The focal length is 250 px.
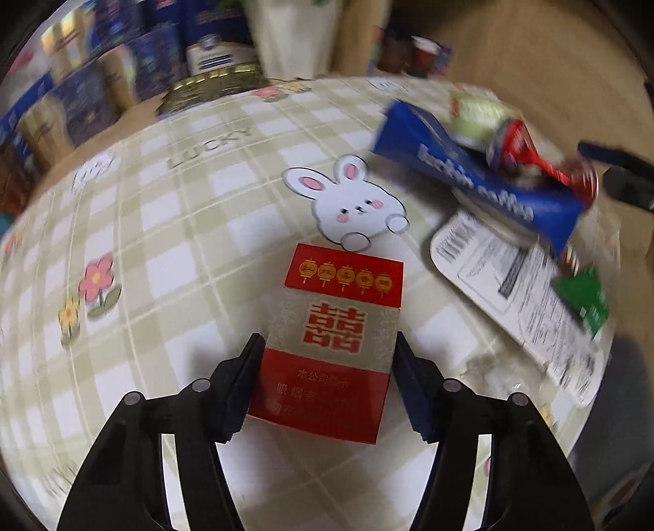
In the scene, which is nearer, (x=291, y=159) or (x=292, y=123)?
(x=291, y=159)

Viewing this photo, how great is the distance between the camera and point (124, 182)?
0.177m

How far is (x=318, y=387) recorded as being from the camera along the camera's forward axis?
9.6 centimetres

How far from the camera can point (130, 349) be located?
11.3 cm

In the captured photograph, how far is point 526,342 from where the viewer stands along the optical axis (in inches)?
3.94

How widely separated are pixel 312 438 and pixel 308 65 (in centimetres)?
51.0

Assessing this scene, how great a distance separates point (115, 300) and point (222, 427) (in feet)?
0.428

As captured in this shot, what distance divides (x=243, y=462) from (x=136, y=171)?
0.262 m

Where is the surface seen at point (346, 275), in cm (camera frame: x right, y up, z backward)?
(1.0, -0.2, -11.9)

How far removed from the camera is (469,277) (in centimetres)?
12.6

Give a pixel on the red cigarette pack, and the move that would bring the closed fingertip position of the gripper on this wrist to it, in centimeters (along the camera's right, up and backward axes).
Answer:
[333, 339], offset (0.4, 0.6, 2.5)

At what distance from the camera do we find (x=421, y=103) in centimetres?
30.2

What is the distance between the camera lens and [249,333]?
12.8 cm

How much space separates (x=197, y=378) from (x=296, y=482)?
0.075 m

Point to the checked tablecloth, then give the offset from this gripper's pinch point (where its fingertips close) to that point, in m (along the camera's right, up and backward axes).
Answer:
[184,229], offset (-0.099, 0.065, -0.025)

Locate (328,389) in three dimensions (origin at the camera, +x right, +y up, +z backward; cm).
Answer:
(0.1, -4.8, -9.6)

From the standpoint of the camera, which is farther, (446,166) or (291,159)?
(291,159)

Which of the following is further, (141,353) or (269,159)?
(269,159)

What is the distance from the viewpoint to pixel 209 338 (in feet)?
0.407
